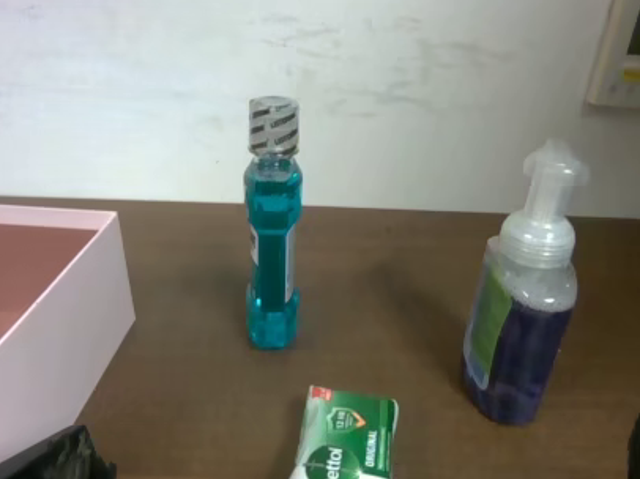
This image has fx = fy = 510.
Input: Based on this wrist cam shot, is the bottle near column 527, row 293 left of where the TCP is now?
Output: No
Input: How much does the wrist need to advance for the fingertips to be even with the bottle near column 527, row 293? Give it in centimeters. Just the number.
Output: 19.0
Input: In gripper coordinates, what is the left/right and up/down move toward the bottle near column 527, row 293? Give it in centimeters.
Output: right by 10.5, down by 6.6
